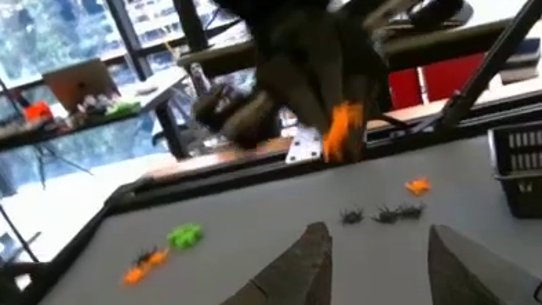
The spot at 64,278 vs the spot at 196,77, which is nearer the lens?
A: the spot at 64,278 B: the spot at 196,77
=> A
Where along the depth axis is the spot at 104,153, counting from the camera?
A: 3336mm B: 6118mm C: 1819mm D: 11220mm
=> A
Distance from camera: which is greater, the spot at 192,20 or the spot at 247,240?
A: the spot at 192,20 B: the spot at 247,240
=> A
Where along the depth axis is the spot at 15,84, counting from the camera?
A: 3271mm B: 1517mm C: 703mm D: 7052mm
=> A
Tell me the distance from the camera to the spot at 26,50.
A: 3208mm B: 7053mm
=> A
